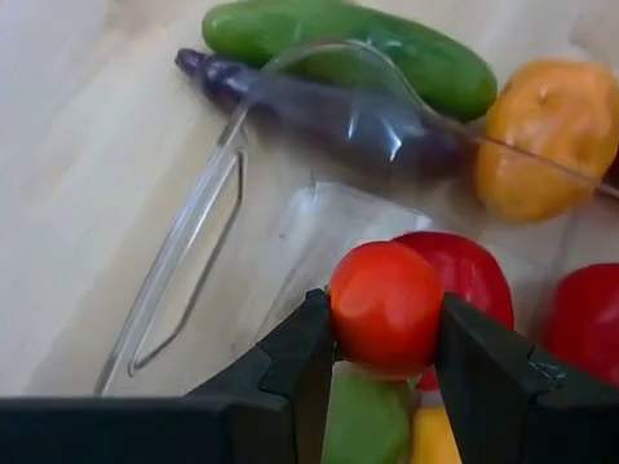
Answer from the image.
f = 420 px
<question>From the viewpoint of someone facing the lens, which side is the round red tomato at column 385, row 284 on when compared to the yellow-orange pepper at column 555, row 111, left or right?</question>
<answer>right</answer>
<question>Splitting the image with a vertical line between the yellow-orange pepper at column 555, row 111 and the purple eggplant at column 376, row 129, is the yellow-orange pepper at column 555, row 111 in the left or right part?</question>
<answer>right</answer>
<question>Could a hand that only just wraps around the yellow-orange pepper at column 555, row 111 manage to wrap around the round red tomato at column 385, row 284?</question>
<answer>yes</answer>
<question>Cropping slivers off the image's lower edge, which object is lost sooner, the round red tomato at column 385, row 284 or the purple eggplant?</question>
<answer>the round red tomato</answer>
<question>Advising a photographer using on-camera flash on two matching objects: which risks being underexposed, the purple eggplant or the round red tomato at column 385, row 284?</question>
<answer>the purple eggplant</answer>
